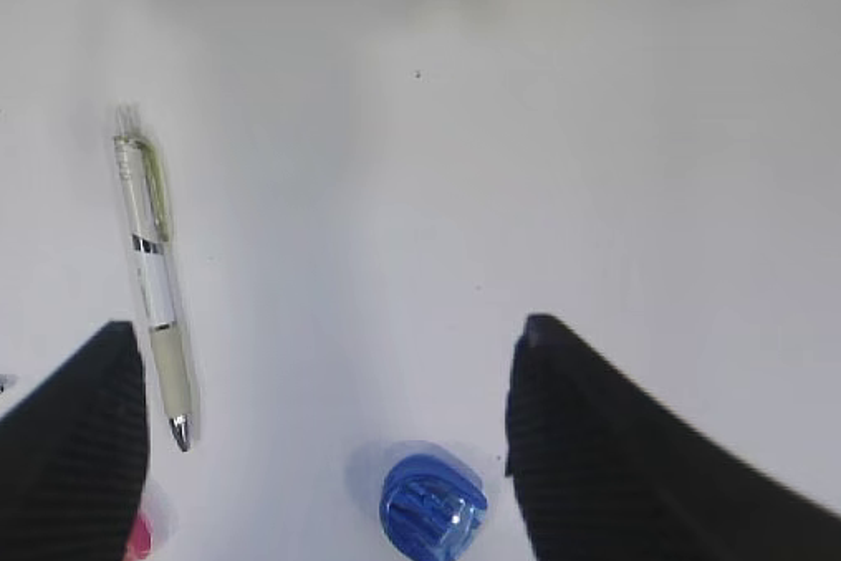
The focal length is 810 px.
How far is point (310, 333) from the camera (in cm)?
34.9
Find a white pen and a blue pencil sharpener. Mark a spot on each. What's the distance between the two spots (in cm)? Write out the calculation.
White pen: pixel (136, 159), depth ~ 35.0 cm
Blue pencil sharpener: pixel (434, 508), depth ~ 32.8 cm
Offset in the image plane ~ 18.8 cm
Depth offset = 35.0 - 32.8 = 2.2 cm
Distance = sqrt(offset in the image plane**2 + depth offset**2) = sqrt(18.8**2 + 2.2**2) = 18.9 cm
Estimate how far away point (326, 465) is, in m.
0.349
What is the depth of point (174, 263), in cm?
35.6
